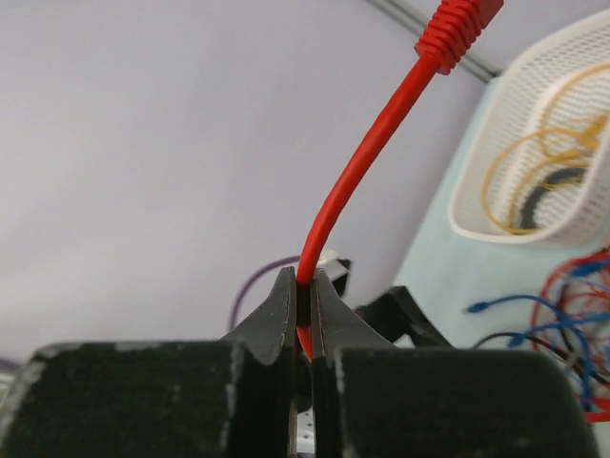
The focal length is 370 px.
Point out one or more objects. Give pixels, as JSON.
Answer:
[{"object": "red cable", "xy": [357, 167]}]

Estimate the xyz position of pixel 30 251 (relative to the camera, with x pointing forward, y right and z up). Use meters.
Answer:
(0.710, -0.538, -0.038)

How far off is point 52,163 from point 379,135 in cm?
78.2

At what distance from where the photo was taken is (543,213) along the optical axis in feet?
1.857

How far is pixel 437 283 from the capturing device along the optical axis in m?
0.735

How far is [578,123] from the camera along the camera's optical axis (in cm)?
57.6

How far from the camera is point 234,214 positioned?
2.626ft

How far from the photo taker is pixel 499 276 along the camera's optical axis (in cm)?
60.2

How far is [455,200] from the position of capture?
0.649 m

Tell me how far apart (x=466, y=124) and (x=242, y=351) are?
0.988 meters

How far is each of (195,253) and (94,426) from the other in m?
0.797

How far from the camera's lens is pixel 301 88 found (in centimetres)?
78.7

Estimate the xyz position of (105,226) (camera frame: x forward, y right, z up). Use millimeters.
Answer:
(736, -406, 10)

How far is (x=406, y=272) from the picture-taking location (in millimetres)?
842

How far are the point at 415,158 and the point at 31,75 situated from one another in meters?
0.787

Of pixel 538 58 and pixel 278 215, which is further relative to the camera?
pixel 278 215

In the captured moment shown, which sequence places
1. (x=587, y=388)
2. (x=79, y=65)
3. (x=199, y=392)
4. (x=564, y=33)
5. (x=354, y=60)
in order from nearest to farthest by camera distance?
(x=199, y=392)
(x=587, y=388)
(x=564, y=33)
(x=79, y=65)
(x=354, y=60)

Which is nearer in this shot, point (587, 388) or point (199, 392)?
point (199, 392)
